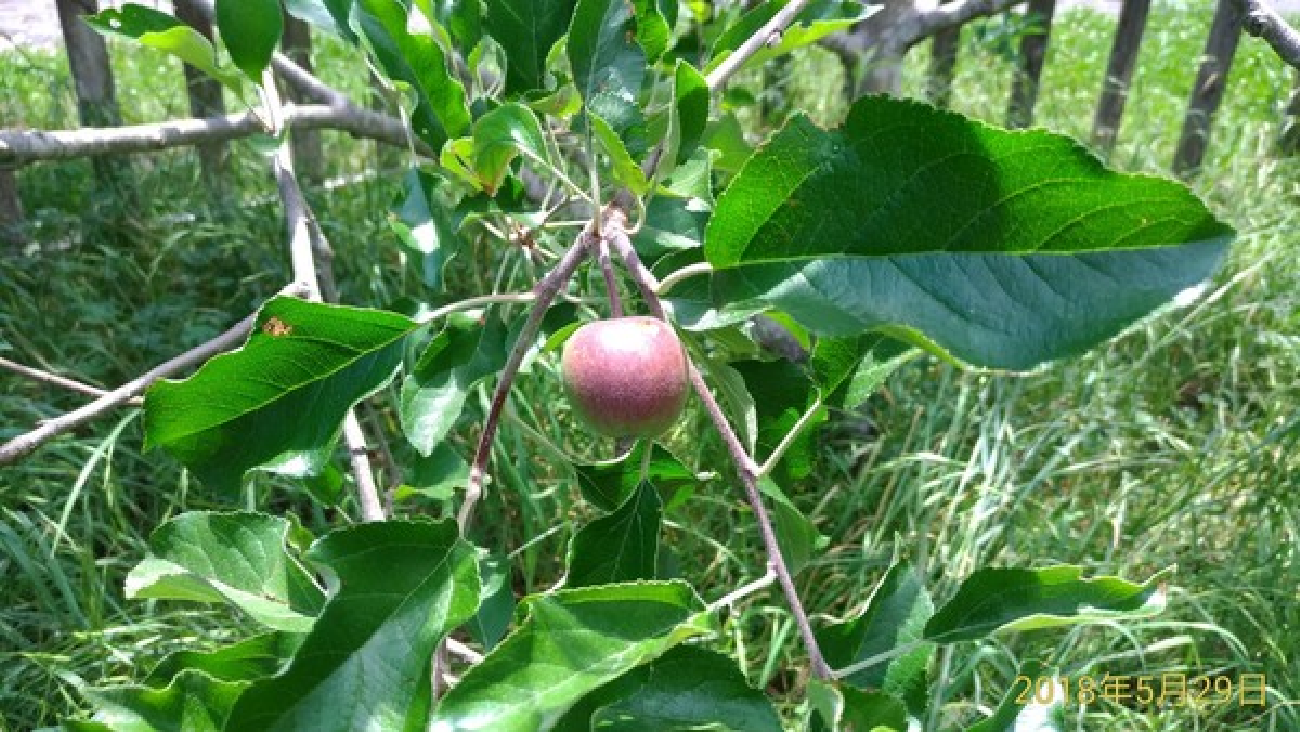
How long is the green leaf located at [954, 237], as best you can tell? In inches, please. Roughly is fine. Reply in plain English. At full length, the green leaf located at [954, 237] measures close to 4 in.
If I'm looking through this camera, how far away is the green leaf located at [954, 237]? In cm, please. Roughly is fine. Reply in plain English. From where the picture was taken, the green leaf located at [954, 237] is about 30 cm away.
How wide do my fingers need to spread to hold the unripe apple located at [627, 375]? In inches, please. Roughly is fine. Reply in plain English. In reality, the unripe apple located at [627, 375] is 1 in wide.
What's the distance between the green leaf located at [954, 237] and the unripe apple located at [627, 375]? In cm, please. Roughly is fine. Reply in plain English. The distance separating the green leaf located at [954, 237] and the unripe apple located at [627, 375] is roughly 7 cm.
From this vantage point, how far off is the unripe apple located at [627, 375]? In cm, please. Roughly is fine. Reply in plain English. Relative to the camera, the unripe apple located at [627, 375] sits at a depth of 32 cm.
